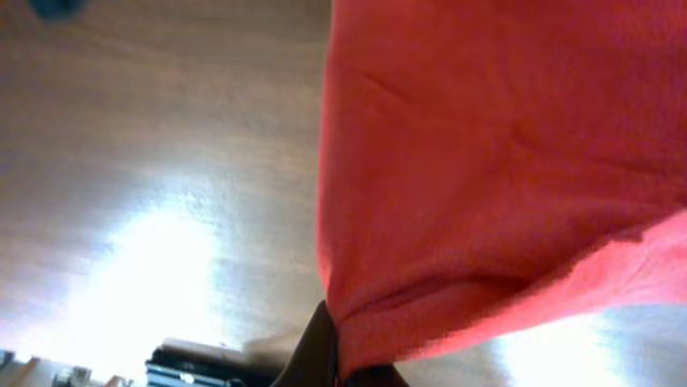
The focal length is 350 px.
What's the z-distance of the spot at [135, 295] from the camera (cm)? Close to 37.8 centimeters.
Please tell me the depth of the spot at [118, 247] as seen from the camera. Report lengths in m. 0.357 meters from the camera.
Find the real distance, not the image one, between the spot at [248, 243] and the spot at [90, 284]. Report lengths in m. Around 0.201 meters.
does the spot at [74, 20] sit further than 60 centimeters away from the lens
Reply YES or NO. NO
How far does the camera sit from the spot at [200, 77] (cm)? The camera is 28.3 centimeters from the spot at [200, 77].
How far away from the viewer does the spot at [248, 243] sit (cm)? Its depth is about 33.5 centimeters.
